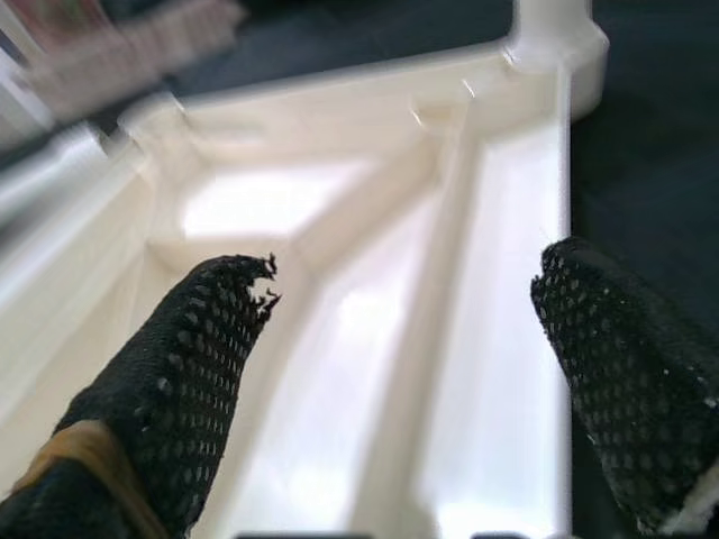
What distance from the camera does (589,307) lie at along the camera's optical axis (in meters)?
0.08

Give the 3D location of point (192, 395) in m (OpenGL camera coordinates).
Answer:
(-0.025, -0.020, -0.066)

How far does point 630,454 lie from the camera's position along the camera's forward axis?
0.220 ft

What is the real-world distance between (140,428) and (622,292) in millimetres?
73

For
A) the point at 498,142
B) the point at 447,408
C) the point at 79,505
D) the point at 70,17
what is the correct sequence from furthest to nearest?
the point at 70,17, the point at 498,142, the point at 447,408, the point at 79,505

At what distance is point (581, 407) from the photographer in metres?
0.08

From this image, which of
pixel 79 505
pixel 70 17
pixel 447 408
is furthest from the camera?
pixel 70 17

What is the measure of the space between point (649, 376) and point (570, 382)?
0.079 feet

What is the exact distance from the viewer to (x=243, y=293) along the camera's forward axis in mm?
89

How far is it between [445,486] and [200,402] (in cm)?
9.5

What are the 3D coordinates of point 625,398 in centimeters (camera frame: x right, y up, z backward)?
(4.0, -2.1, -6.8)

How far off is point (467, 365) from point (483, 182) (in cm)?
10.7

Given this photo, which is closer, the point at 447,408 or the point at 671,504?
the point at 671,504

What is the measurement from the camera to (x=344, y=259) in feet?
0.74

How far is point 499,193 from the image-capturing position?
225 mm

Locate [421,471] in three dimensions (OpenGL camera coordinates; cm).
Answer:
(1.9, -6.6, -13.9)

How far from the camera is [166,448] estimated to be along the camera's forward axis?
0.196ft

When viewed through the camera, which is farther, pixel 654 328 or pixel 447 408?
pixel 447 408

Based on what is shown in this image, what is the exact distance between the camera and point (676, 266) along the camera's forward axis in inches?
7.07

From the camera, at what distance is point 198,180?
0.33 metres

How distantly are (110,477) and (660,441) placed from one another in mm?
72

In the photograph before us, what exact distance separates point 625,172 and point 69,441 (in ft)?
0.81
